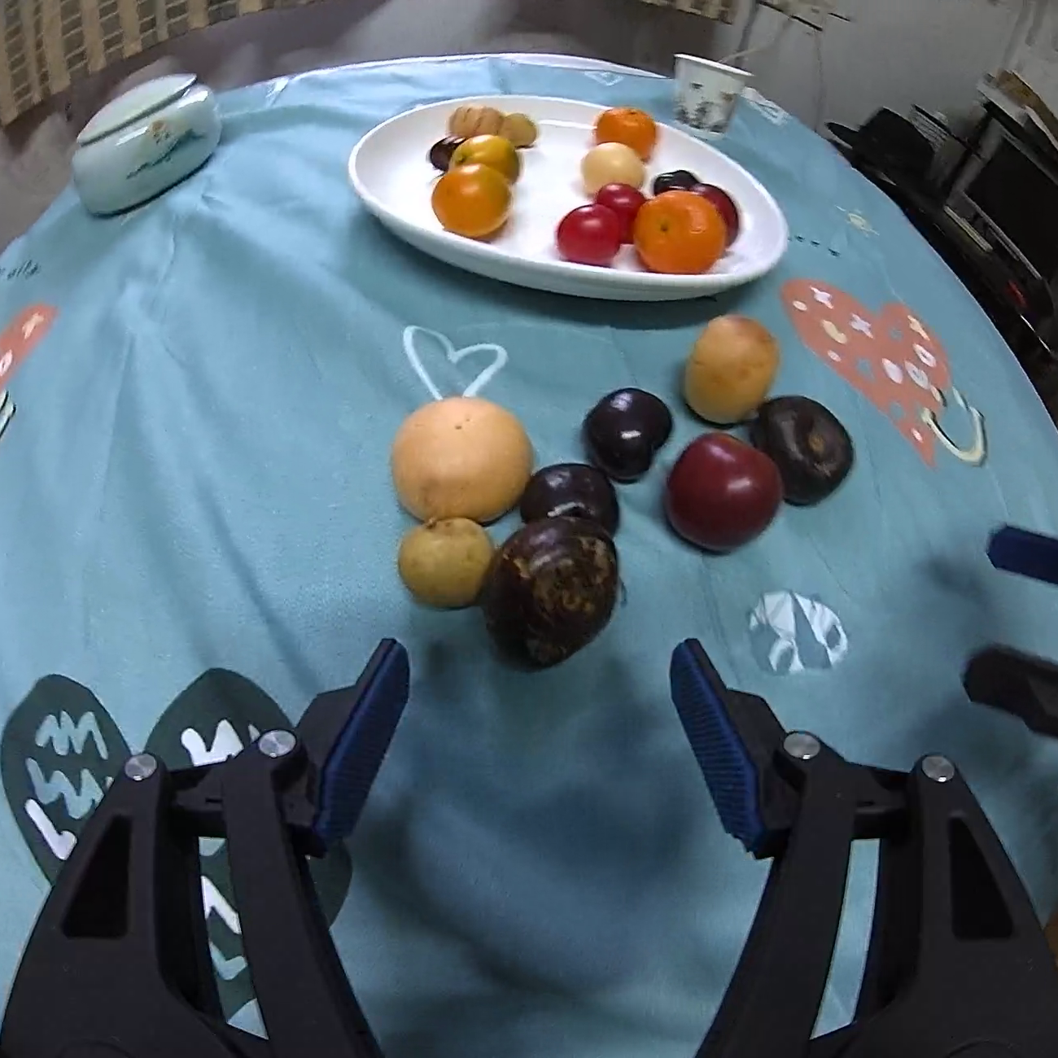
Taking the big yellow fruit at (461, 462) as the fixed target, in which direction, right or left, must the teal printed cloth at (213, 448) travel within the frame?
right
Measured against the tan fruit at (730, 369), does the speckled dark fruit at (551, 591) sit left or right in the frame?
left
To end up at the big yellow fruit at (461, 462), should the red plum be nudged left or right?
left
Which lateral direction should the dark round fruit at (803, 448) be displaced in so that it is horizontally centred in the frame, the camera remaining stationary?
left
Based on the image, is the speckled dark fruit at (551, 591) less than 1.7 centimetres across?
no
